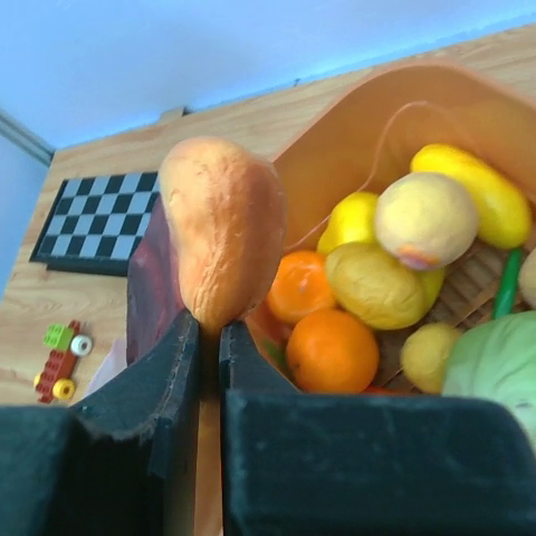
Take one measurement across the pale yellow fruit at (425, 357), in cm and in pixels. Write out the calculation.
True size ≈ 5.2 cm
Edge pixels: (415, 385), (438, 323)
Size in the image = √((438 − 415)² + (385 − 323)²) = 66 px
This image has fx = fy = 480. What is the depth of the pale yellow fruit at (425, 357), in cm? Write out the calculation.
Depth = focal length × true size / size in the image = 480 × 5.2 / 66 = 37.8 cm
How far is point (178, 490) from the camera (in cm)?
7.8
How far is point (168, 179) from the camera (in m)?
0.134
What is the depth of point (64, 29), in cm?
69.8
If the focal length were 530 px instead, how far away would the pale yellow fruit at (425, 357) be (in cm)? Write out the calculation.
Depth = focal length × true size / size in the image = 530 × 5.2 / 66 = 41.8 cm
